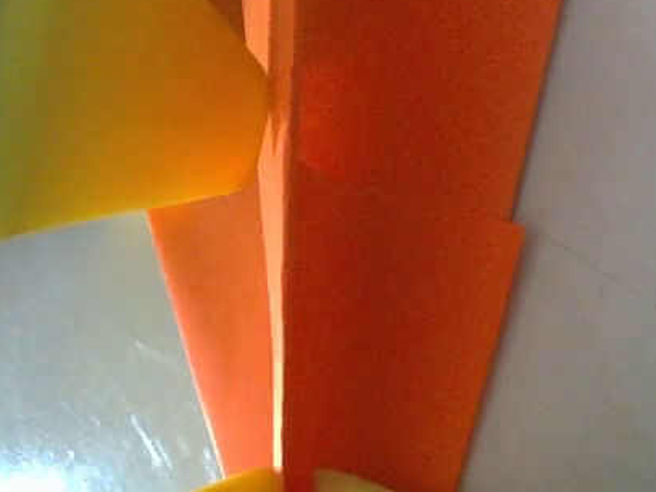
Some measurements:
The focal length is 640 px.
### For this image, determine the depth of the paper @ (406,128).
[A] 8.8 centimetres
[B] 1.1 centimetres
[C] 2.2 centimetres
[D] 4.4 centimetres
A

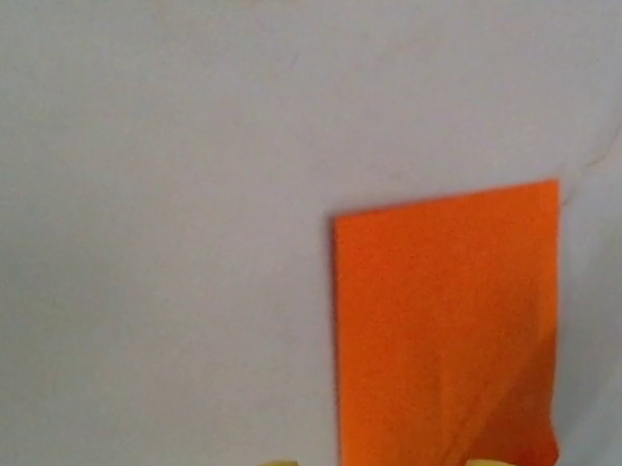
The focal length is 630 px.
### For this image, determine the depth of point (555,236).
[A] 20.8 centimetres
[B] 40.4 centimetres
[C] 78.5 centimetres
A

